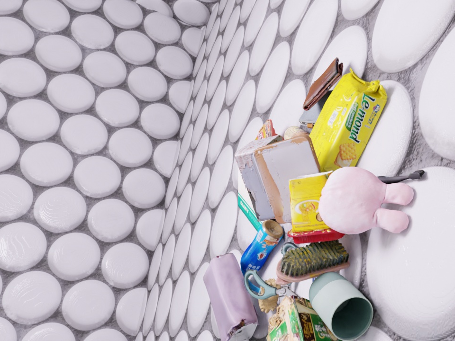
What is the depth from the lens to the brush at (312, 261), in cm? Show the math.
Opposite edges: (276, 271), (349, 255)
Physical size across the view ≈ 14.2 cm
Size in the image = √((349 − 276)² + (271 − 255)²) = 75 px
Focal length ≈ 430 px
Depth = focal length × physical size / size in the image = 430 × 14.2 / 75 = 81.4 cm
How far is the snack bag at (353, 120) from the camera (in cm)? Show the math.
Opposite edges: (365, 80), (320, 171)
Physical size across the view ≈ 22.2 cm
Size in the image = √((365 − 320)² + (171 − 80)²) = 102 px
Depth = focal length × physical size / size in the image = 430 × 22.2 / 102 = 93.6 cm
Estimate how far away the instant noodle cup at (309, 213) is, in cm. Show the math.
Opposite edges: (315, 173), (315, 242)
Physical size across the view ≈ 13.5 cm
Size in the image = 242 − 173 = 69 px
Depth = focal length × physical size / size in the image = 430 × 13.5 / 69 = 84.1 cm
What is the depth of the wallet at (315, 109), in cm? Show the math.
Opposite edges: (329, 90), (311, 124)
Physical size across the view ≈ 9.9 cm
Size in the image = √((329 − 311)² + (124 − 90)²) = 38 px
Depth = focal length × physical size / size in the image = 430 × 9.9 / 38 = 112.0 cm
